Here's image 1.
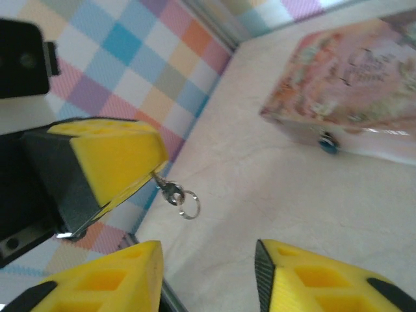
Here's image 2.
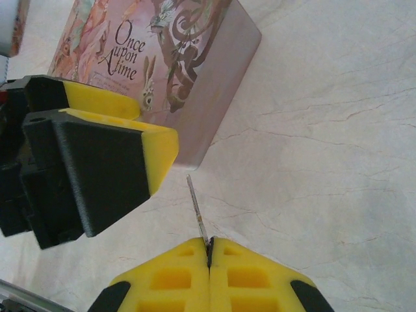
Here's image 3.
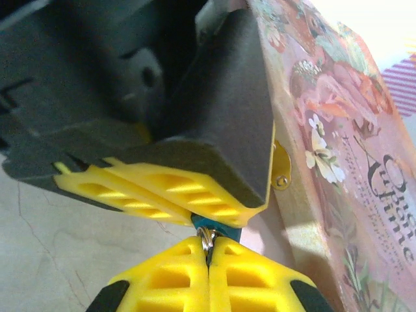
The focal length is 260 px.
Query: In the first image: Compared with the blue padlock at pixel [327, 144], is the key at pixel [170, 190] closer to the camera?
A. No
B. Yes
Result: B.
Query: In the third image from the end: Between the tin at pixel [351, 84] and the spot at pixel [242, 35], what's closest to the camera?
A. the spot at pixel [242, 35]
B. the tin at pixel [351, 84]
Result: B.
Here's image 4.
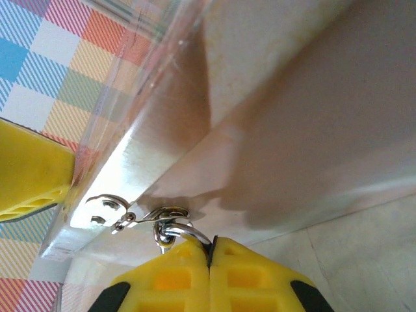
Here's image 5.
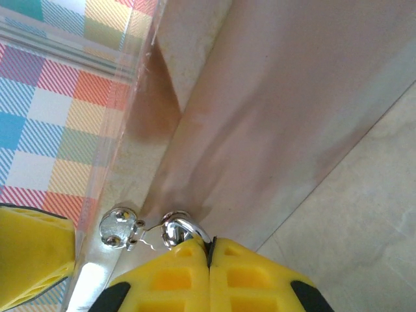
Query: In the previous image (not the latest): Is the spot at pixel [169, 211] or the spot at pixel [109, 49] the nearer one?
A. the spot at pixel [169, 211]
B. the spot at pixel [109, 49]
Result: A.
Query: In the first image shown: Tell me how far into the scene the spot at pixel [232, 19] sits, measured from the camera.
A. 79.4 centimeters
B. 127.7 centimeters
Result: A.
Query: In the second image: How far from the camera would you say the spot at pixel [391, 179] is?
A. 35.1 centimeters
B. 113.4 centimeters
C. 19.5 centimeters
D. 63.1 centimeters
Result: C.
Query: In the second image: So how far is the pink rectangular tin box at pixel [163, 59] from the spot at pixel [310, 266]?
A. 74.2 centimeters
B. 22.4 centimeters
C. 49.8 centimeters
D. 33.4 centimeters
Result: B.
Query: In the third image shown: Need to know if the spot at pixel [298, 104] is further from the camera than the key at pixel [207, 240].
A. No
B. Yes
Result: B.
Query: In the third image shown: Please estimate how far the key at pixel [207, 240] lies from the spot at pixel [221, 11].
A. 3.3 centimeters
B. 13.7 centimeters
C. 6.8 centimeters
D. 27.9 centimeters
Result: C.
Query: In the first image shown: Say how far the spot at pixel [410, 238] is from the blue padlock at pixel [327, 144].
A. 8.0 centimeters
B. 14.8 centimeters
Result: B.
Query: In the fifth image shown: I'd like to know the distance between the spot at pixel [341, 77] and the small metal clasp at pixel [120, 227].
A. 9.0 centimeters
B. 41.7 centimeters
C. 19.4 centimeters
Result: A.
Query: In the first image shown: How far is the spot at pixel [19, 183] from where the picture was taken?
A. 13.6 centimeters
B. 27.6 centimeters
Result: A.
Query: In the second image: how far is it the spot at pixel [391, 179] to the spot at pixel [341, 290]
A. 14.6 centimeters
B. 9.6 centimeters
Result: B.
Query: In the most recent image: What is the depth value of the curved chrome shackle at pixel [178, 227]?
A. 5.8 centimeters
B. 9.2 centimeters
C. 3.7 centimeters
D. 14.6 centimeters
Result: B.
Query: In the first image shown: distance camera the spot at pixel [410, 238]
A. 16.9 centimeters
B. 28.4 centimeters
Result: B.
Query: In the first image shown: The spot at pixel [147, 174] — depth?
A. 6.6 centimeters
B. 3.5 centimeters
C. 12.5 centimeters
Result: C.
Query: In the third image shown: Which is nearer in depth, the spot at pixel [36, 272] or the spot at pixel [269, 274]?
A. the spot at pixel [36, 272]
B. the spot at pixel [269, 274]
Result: B.
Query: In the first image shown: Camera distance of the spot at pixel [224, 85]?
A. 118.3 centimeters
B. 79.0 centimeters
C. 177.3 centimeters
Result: B.
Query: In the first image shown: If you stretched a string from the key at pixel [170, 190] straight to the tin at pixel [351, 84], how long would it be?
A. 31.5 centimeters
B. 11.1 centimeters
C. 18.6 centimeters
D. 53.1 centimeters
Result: A.
